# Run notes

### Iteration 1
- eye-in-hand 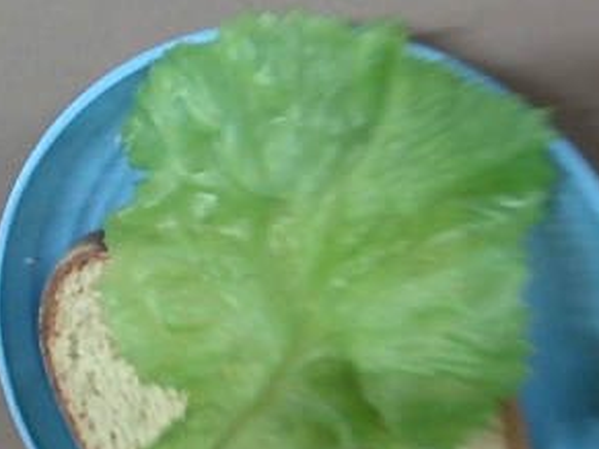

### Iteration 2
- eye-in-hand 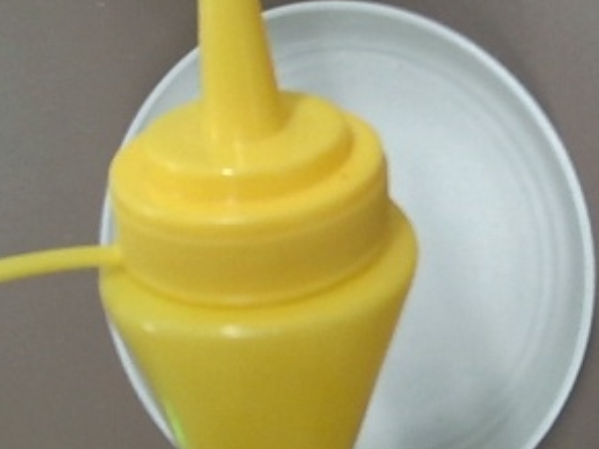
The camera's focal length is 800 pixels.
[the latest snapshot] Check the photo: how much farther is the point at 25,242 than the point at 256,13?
0.292 m more distance.


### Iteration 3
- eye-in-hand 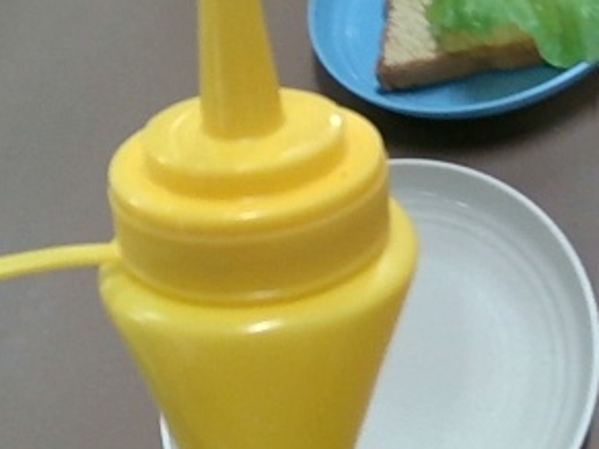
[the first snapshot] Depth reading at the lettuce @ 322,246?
Looks like 0.195 m.


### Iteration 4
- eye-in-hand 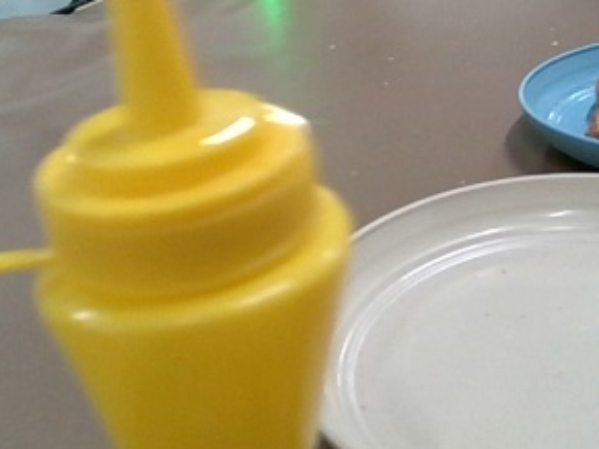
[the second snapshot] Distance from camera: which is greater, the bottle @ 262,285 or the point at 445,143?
I'd go with the point at 445,143.

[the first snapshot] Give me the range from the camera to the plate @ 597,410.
That's 0.208 m.

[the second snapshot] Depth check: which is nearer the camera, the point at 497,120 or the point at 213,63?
The point at 213,63 is nearer.

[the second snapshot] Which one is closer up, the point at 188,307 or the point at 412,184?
It looks like the point at 188,307 is nearer.

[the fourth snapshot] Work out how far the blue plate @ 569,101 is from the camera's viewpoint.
Somewhere near 0.467 m.

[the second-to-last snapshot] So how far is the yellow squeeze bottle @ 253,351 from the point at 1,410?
Close to 0.384 m.

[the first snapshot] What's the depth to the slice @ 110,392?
It's about 0.232 m away.

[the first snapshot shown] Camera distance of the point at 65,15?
0.238 m or so.

